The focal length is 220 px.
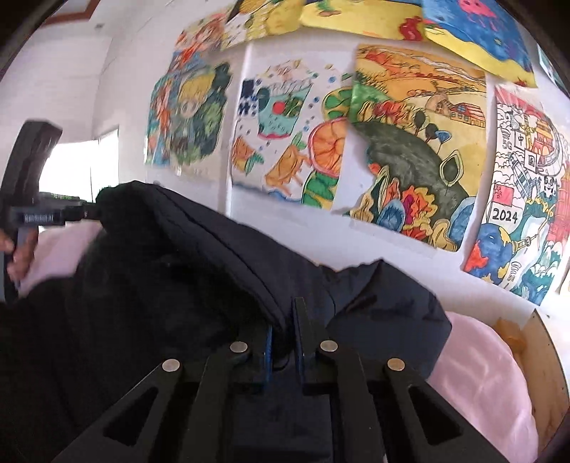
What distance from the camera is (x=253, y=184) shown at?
474mm

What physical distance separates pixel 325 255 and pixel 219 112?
0.45m

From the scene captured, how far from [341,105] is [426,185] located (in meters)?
0.21

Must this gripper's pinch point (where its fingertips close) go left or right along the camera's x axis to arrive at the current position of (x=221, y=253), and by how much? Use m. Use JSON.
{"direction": "left", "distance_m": 0.039}

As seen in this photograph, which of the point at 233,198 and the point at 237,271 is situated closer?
the point at 237,271

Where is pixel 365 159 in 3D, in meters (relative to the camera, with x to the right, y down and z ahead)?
(0.147, -0.157, 0.347)

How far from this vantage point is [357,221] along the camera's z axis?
1.288ft

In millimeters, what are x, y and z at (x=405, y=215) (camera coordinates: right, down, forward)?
(220, -56, 342)

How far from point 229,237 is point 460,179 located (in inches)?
14.55

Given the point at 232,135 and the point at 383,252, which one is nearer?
the point at 383,252

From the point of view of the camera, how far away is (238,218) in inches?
21.18

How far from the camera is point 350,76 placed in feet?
0.98

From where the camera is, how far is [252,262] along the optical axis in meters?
0.14

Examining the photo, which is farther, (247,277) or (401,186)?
(401,186)

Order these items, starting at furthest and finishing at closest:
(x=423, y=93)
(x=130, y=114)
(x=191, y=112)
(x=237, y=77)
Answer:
(x=130, y=114), (x=191, y=112), (x=237, y=77), (x=423, y=93)

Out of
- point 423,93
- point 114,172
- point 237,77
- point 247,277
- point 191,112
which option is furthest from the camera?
point 114,172

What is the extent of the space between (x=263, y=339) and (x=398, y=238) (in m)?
0.36

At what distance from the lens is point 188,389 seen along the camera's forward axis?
2.25 inches

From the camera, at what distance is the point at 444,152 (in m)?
0.26

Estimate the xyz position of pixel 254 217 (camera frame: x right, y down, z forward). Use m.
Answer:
(-0.067, -0.071, 0.511)

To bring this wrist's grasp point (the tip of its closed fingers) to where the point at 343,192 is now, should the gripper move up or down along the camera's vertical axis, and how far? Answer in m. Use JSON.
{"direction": "up", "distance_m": 0.139}

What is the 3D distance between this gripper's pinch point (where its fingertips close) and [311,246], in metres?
0.34

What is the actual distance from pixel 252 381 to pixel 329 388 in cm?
2.6

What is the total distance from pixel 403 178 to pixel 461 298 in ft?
0.85

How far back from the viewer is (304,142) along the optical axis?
39.2 cm

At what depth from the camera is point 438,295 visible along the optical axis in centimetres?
33.7

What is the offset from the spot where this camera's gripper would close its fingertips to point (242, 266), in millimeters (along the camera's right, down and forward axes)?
(-26, -25, 3)
